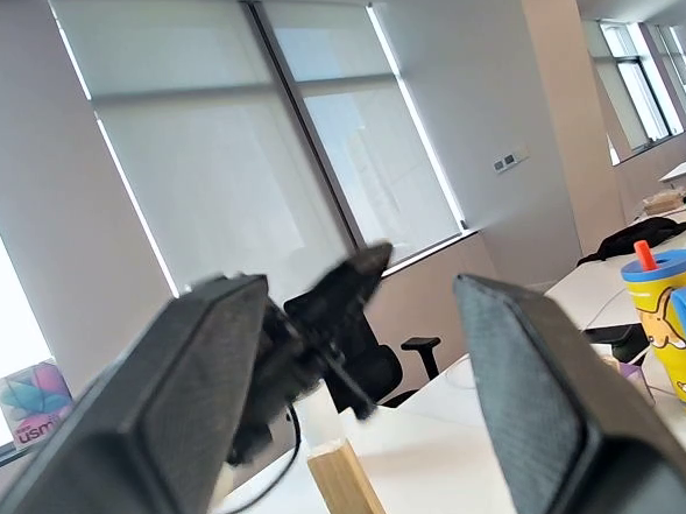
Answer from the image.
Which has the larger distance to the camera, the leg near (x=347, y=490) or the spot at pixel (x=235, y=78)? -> The spot at pixel (x=235, y=78).
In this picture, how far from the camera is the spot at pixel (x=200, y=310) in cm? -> 7 cm.
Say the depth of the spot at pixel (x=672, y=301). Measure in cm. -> 41 cm.
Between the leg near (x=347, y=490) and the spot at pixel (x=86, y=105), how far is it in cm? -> 191 cm.
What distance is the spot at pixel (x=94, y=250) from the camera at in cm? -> 147 cm.
